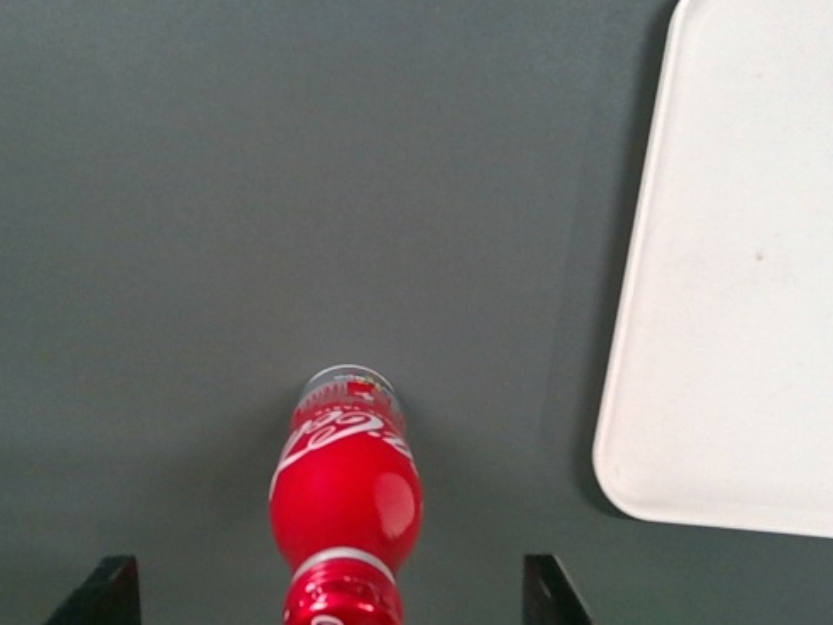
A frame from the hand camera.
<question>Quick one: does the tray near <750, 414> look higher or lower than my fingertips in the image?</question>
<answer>Higher</answer>
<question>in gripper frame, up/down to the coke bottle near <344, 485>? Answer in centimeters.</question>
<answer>Up by 0.6 cm</answer>
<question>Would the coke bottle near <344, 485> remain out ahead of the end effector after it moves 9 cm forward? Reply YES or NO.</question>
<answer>NO</answer>
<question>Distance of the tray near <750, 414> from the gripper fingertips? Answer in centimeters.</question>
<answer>27.4 cm</answer>
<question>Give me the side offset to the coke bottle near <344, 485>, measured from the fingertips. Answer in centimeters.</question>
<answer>Right by 0.3 cm</answer>
